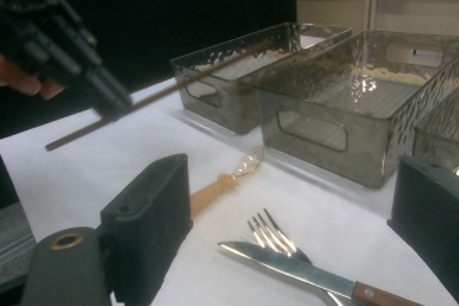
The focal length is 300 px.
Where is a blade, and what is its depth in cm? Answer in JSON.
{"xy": [283, 264], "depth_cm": 22.1}
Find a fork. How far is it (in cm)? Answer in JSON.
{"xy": [271, 238], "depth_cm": 25.2}
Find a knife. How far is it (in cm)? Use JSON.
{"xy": [384, 302], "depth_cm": 18.5}
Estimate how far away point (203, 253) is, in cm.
24.7
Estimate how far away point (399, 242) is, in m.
0.234
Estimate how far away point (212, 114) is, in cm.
42.3
